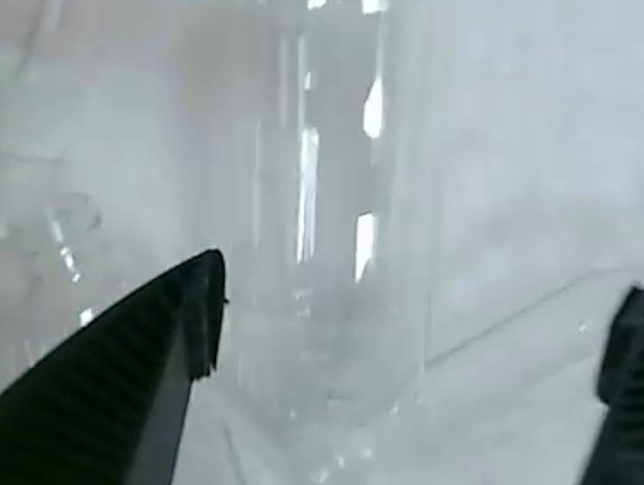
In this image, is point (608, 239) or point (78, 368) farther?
point (608, 239)

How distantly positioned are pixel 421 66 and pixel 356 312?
6.1 centimetres

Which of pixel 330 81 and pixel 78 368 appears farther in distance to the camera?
pixel 330 81

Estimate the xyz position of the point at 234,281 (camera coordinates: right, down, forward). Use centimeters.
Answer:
(-2.1, 0.9, 18.8)

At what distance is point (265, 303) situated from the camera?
0.190 meters

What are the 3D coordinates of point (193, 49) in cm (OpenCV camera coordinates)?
(-2.9, -4.3, 17.0)

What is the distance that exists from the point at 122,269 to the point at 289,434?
0.200 ft

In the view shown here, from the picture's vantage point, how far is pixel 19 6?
0.166 metres

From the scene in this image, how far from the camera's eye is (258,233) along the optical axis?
0.602 feet

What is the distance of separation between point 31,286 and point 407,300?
93mm

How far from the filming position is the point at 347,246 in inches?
7.29

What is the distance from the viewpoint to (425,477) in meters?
0.207

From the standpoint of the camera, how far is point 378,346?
19.5cm

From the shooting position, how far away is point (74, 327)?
0.193 meters

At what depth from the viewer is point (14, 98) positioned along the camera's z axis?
169mm

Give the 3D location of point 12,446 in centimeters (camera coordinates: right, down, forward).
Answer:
(-3.6, 2.4, 9.0)

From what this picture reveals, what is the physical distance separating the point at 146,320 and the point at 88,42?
0.259 feet

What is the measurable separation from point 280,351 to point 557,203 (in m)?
0.075

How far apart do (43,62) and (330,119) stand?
0.066m

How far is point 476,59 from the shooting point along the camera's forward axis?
172mm

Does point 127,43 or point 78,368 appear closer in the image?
point 78,368
